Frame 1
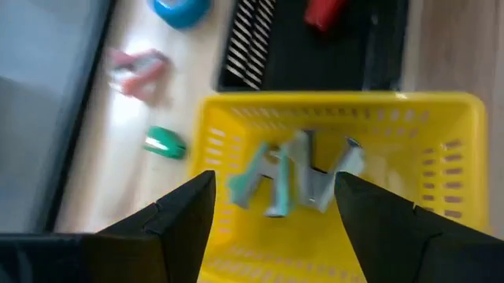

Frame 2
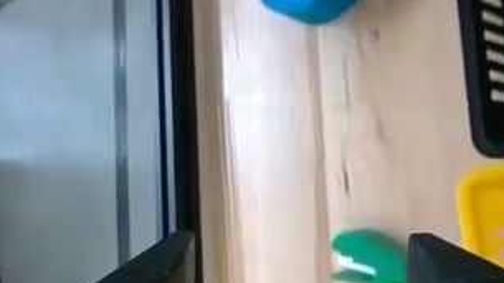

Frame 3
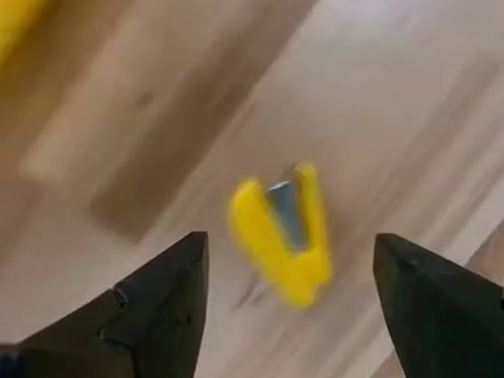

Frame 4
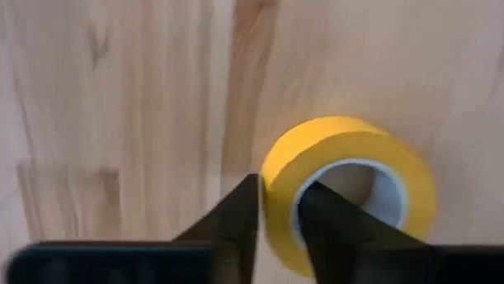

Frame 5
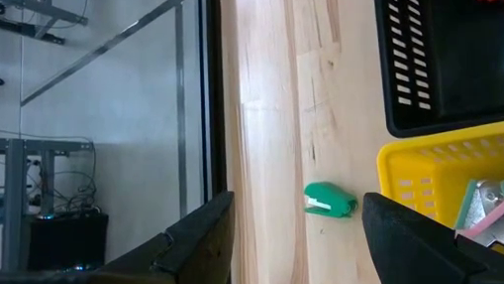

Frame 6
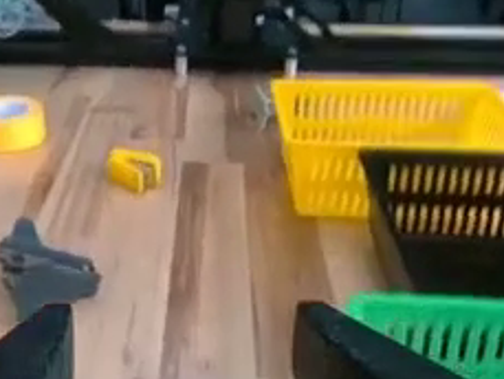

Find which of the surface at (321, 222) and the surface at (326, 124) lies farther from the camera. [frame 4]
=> the surface at (326, 124)
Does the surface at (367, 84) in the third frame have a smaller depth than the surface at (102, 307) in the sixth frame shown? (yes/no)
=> yes
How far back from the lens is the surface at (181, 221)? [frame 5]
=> 8.1cm
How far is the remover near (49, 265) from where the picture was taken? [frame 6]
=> 35.3cm
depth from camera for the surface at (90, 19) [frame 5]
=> 275.0cm
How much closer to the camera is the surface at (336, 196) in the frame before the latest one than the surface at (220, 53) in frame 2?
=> 10.2cm
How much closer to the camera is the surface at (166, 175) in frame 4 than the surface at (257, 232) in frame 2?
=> 18.1cm
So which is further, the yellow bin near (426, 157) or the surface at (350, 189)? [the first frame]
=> the yellow bin near (426, 157)
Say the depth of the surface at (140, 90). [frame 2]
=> 175.9cm
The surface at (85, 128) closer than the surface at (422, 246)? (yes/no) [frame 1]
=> no
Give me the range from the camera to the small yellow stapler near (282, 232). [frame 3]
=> 14.1cm
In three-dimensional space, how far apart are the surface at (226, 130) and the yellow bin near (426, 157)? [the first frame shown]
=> 13.4cm
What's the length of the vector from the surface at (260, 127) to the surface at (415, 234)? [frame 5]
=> 24.0cm
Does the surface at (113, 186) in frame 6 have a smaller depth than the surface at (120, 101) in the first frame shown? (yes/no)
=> no
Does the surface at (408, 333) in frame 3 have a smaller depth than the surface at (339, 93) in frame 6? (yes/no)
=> yes
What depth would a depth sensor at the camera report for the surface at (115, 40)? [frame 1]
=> 30.0cm
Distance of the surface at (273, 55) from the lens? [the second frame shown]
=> 30.4cm
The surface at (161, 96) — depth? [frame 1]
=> 26.0cm
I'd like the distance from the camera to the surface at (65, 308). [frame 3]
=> 15.3cm
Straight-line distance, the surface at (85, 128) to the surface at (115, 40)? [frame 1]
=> 10.9cm
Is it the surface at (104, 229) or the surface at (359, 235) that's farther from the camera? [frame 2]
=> the surface at (104, 229)
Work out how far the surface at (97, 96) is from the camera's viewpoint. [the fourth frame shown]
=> 10.7cm
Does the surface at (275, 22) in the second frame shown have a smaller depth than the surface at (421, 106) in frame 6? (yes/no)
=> yes
